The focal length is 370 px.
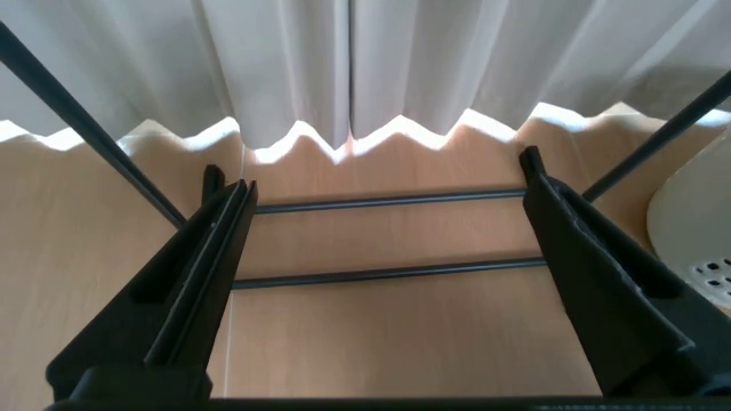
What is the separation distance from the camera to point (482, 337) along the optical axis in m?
0.728

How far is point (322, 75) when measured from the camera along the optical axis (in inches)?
27.94

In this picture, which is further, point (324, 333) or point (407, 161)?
point (407, 161)

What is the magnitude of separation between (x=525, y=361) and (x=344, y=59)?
65.7 cm

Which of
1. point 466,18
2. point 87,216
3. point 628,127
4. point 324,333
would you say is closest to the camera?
point 466,18

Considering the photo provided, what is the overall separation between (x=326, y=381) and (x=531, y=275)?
1.545ft

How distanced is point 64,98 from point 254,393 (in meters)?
0.548

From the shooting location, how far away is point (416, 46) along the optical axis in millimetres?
725

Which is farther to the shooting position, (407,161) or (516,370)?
(407,161)

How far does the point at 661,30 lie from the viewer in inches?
27.38

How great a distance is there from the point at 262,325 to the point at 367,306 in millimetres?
210

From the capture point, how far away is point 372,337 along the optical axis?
2.383 ft

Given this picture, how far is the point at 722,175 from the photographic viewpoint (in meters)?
0.633

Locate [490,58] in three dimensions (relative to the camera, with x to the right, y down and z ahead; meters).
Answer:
(0.278, -0.315, 0.795)

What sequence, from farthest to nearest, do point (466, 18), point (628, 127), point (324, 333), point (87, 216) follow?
point (628, 127), point (87, 216), point (324, 333), point (466, 18)

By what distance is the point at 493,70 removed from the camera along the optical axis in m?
0.816

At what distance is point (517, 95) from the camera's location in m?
0.838

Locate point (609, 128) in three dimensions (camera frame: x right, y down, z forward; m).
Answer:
(0.656, -0.205, 0.975)

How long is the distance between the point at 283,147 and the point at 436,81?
397 millimetres

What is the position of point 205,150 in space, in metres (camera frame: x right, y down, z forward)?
(-0.383, -0.138, 0.920)

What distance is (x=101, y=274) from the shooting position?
779 mm

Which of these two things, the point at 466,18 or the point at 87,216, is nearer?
the point at 466,18

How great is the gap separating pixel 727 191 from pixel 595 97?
34.5 cm
